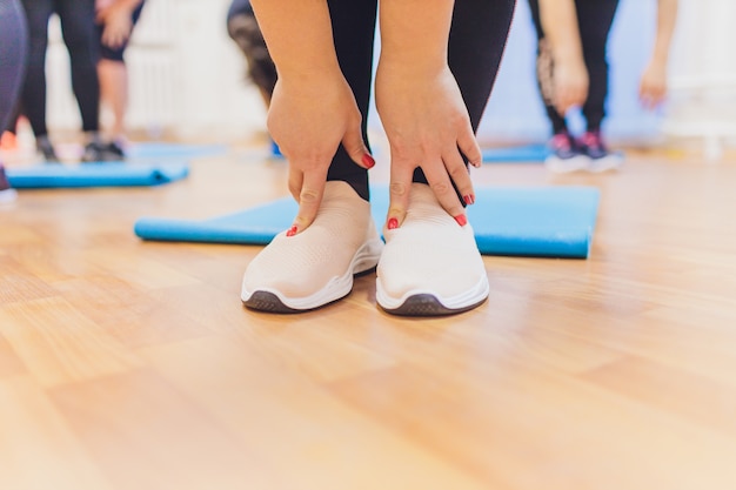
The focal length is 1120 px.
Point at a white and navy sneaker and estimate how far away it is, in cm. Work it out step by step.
Pixel: (430, 262)
Edge pixels: (421, 183), (436, 315)
Size in the image = sqrt((436 - 421)^2 + (315 - 183)^2) = 133 px
True size ≈ 13.3 cm
Depth = focal length * true size / size in the image = 1120 * 13.3 / 133 = 112.0 cm
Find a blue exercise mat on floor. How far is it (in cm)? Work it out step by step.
Pixel: (487, 219)
Edge pixels: (138, 226), (596, 215)
Size in the image = sqrt((596 - 138)^2 + (226 - 215)^2) = 458 px
True size ≈ 62.0 cm
Depth = focal length * true size / size in the image = 1120 * 62.0 / 458 = 151.6 cm
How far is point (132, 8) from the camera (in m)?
2.993
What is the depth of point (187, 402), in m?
0.907
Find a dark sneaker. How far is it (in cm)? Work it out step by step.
Pixel: (102, 153)
Edge pixels: (84, 153), (124, 153)
Size in the image = 124 - 84 = 40 px
True size ≈ 10.2 cm
Depth = focal length * true size / size in the image = 1120 * 10.2 / 40 = 285.6 cm
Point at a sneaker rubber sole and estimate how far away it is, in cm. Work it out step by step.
Pixel: (433, 301)
Edge pixels: (379, 304), (487, 297)
Size in the image = sqrt((487 - 379)^2 + (304 - 297)^2) = 108 px
True size ≈ 10.5 cm
Depth = focal length * true size / size in the image = 1120 * 10.5 / 108 = 108.9 cm
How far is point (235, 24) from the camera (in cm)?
250.9
